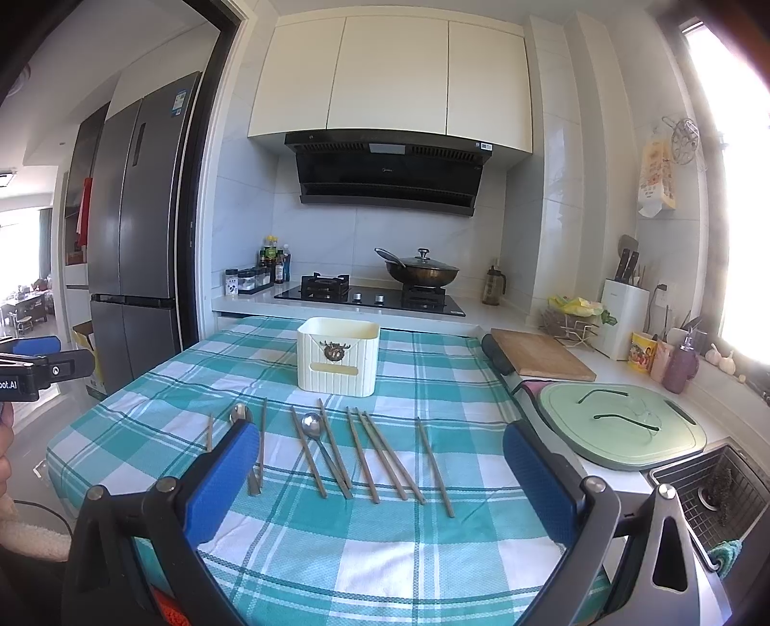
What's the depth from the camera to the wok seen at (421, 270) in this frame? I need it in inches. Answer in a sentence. Measured from the camera, the wok seen at (421, 270) is 44.6 in away.
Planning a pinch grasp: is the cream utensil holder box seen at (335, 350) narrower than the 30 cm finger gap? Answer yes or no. Yes
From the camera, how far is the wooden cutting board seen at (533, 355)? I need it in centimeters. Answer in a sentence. The camera sees the wooden cutting board seen at (533, 355) at a depth of 66.9 cm.
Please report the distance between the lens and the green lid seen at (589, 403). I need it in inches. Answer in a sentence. From the lens, the green lid seen at (589, 403) is about 17.4 in away.
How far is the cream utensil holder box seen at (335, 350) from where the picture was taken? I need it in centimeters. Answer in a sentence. The camera sees the cream utensil holder box seen at (335, 350) at a depth of 56.2 cm.
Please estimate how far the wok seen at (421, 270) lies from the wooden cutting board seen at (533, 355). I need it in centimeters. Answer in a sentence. A straight line from the wok seen at (421, 270) to the wooden cutting board seen at (533, 355) would be 59.7 cm long.
